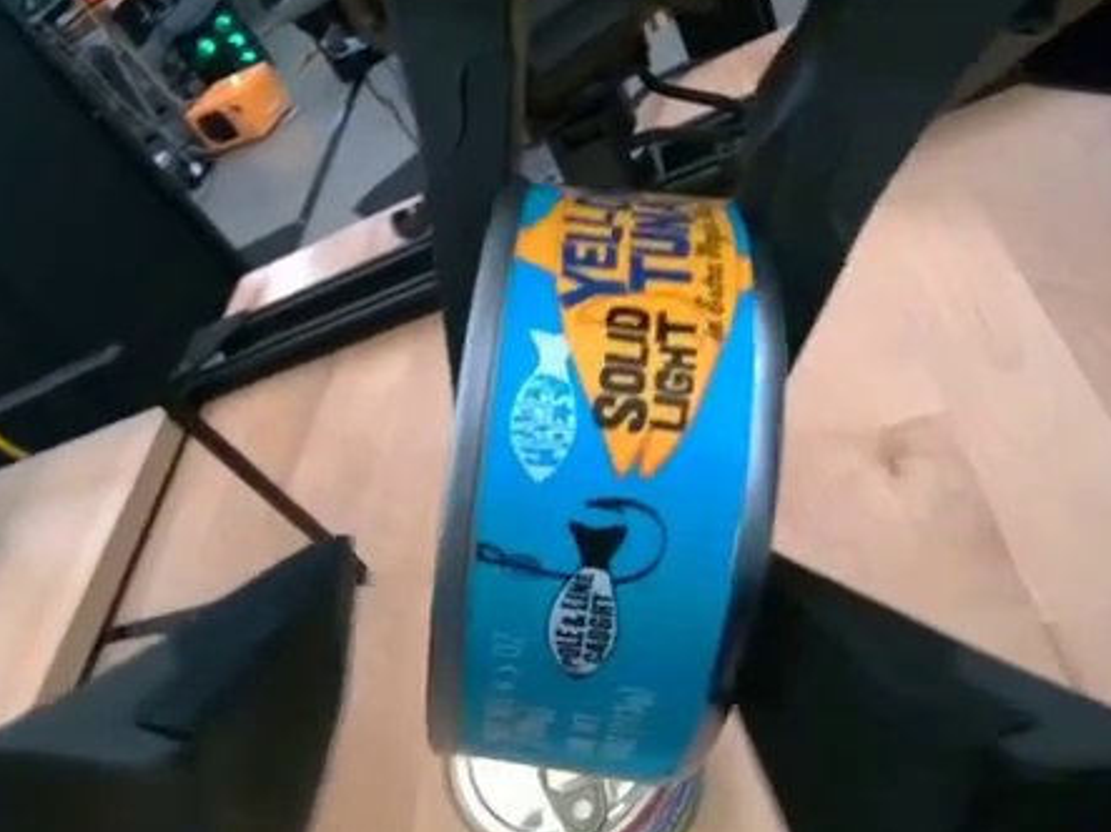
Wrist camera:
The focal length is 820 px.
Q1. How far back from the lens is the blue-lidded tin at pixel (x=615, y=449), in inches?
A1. 3.3in.

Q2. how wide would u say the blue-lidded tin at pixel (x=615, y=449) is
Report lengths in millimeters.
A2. 33mm.

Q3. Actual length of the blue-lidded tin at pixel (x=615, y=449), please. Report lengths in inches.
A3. 2.7in.

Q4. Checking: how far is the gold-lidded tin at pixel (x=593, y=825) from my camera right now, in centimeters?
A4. 25.4cm.

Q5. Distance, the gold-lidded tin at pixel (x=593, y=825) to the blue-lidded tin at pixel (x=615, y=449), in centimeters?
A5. 21.0cm.

